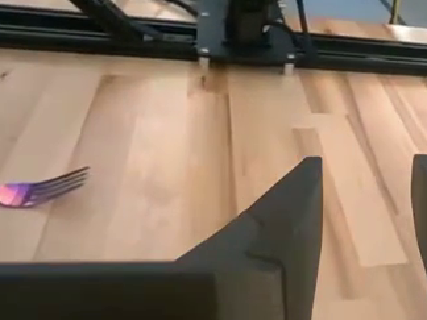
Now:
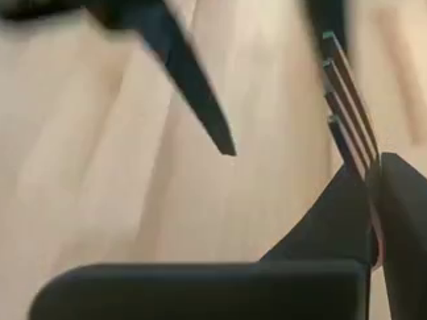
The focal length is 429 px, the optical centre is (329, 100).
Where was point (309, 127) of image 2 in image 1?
hidden
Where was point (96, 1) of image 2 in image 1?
moved
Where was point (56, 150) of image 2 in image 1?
out of view
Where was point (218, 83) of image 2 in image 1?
[101, 235]
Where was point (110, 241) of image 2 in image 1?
out of view
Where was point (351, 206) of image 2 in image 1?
on the gripper
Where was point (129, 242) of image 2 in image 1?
out of view
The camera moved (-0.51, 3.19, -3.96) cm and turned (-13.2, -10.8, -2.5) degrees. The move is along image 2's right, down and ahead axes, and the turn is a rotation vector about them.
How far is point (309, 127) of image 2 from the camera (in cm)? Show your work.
In image 1: hidden, so can't triangulate
Estimated depth ≈ 37.2 cm
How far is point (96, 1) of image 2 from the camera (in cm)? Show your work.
In image 1: it moved, so can't triangulate
Estimated depth ≈ 14.0 cm
